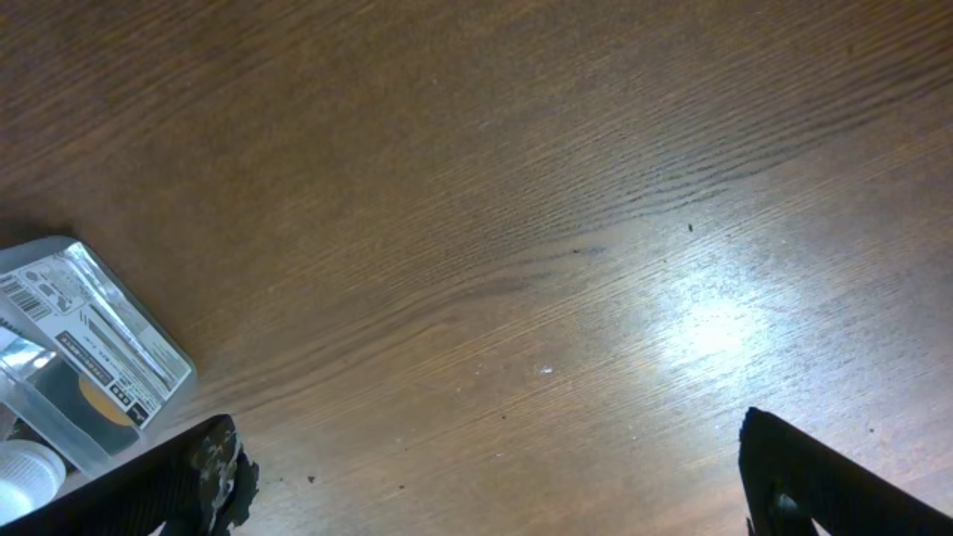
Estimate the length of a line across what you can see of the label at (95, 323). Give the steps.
True size ≈ 8.9 cm
Edges: (35, 262), (168, 396)
Size in the image = √((168 − 35)² + (396 − 262)²) = 189 px
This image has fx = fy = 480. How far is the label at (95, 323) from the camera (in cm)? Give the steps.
Distance from the camera = focal length × true size ÷ size in the image = 480 × 8.9 ÷ 189 = 22.6 cm
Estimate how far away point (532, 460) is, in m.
0.337
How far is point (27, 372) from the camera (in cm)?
19.9
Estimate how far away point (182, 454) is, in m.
0.075
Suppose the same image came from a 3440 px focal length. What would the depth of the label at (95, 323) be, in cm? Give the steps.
Distance from the camera = focal length × true size ÷ size in the image = 3440 × 8.9 ÷ 189 = 162.0 cm
